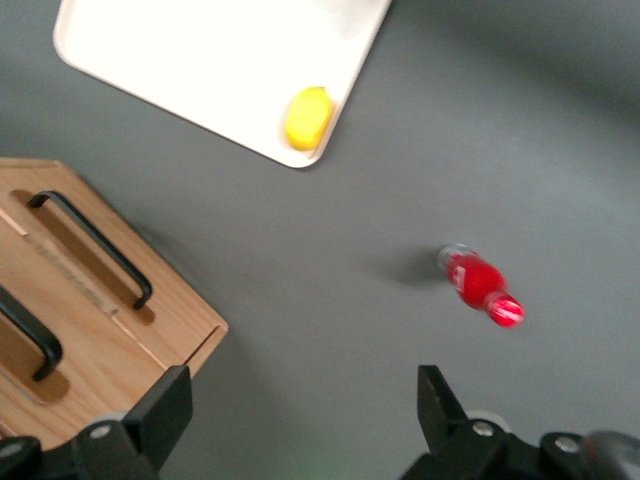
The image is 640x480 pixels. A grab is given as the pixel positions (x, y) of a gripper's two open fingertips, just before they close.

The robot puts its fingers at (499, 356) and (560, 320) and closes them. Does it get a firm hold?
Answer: No

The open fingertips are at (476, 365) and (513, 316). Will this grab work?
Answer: No

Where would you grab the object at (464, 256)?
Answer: [[473, 316], [512, 281]]

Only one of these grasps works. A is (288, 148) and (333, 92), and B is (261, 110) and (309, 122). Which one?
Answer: A

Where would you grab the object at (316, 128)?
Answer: [[284, 108], [334, 130]]

